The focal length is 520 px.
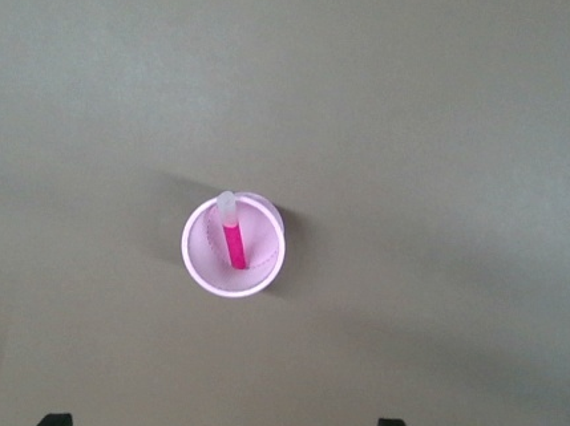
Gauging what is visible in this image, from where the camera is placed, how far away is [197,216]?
447mm

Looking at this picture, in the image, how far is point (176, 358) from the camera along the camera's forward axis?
55.8cm

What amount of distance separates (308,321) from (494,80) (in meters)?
0.303

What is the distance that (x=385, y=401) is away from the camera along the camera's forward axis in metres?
0.554

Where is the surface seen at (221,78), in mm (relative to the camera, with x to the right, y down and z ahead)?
(-65, -134, 526)

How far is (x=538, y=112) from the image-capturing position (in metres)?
0.518

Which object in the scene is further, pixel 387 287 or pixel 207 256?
pixel 387 287

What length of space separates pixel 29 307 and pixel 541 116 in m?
0.572

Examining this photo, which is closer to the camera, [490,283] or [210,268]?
[210,268]

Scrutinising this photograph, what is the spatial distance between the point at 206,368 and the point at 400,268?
0.777 feet

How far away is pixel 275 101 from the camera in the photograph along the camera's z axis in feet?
1.727

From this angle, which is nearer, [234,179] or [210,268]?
[210,268]

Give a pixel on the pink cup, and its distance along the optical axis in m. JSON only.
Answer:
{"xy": [234, 248], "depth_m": 0.487}

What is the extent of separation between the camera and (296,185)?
1.752ft

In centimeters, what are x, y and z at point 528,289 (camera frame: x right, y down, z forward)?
(24.9, 8.0, 53.6)

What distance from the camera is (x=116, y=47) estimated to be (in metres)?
0.526

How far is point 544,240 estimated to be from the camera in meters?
0.531

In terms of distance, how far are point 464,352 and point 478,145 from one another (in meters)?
0.215
